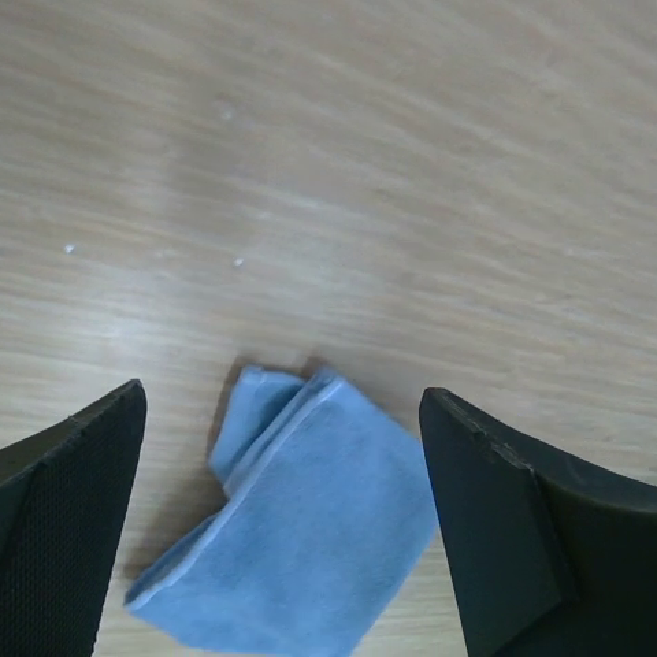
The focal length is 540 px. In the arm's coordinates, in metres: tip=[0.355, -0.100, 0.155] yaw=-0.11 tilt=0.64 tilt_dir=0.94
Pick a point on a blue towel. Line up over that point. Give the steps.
Blue towel: at (323, 527)
Where the gripper would land: (192, 281)
Gap right in the picture ≈ 0.057 m
Gap up in the picture ≈ -0.138 m
Picture right, in the arm's axes = (cos(yaw), sin(yaw)) = (cos(-0.11), sin(-0.11)) = (0.994, -0.110)
Picture up, in the arm's axes = (-sin(yaw), cos(yaw)) = (0.110, 0.994)
Move = gap right × picture right + gap up × picture up = 0.057 × (0.994, -0.110) + (-0.138) × (0.110, 0.994) = (0.041, -0.143) m
New position = tip + move = (0.355, -0.100) + (0.041, -0.143) = (0.396, -0.243) m
Length of the move = √(0.041² + (-0.143)²) = 0.149 m
Lined up to begin with (within 0.02 m)? 0.149 ≥ 0.02, so no
